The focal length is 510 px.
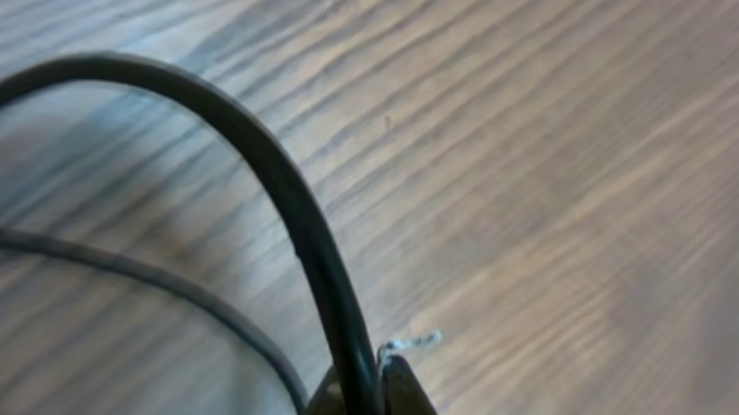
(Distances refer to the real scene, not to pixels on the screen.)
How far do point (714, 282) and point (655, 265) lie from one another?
0.04 meters

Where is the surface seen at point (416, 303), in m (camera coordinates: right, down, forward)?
(0.017, 0.035, 0.183)

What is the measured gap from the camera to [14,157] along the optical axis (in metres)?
0.14

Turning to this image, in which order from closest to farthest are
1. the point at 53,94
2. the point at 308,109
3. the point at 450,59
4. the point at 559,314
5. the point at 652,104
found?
1. the point at 53,94
2. the point at 308,109
3. the point at 450,59
4. the point at 559,314
5. the point at 652,104

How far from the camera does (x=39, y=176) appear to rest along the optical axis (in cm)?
13.7

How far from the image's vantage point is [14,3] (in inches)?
5.28

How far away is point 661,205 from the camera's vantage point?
234 millimetres

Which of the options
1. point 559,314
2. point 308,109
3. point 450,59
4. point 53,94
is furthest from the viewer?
point 559,314

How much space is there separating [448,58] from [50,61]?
0.13 m

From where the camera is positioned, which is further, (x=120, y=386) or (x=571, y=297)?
(x=571, y=297)

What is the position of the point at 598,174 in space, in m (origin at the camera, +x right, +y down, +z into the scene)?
(0.100, -0.014, 0.218)

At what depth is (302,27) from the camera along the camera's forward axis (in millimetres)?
165

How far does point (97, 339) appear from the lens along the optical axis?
143 millimetres

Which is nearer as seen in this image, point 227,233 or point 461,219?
point 227,233

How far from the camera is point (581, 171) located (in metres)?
0.21

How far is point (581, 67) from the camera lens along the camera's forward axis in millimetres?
214

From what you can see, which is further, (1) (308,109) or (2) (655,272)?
(2) (655,272)

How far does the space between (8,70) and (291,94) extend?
77mm

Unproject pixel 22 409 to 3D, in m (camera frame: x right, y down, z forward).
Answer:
(-0.093, 0.054, 0.137)

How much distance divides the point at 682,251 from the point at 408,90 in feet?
0.53

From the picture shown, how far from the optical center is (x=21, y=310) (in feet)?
0.45

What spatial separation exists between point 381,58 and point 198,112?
0.216ft

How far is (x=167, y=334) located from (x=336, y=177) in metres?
0.07
